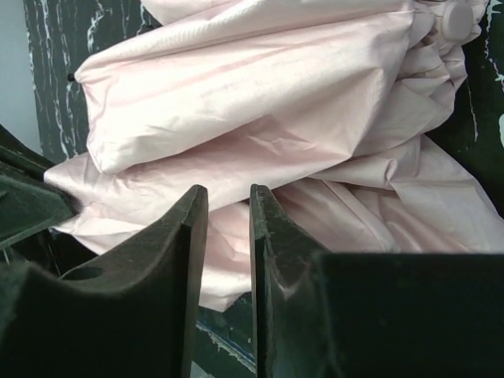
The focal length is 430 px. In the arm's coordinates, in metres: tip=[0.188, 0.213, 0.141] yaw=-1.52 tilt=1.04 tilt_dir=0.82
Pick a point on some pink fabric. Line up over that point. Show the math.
Pink fabric: at (284, 90)
Spot straight below the gripper: (286, 178)
Error right in the image ≈ 0.005 m
Error up in the image ≈ 0.035 m
Image right, in the arm's axes = (cos(yaw), sin(yaw)) = (cos(-1.52), sin(-1.52)) = (0.051, -0.999)
Image up, in the arm's axes = (-sin(yaw), cos(yaw)) = (0.999, 0.051)
Move = error right × image right + error up × image up = 0.005 × (0.051, -0.999) + 0.035 × (0.999, 0.051) = (0.035, -0.003) m
Target = tip + move = (0.188, 0.213) + (0.035, -0.003) = (0.223, 0.210) m
Length of the move = √(0.035² + (-0.003)²) = 0.035 m
Lined up before moving (within 0.02 m)? 0.035 ≥ 0.02, so no
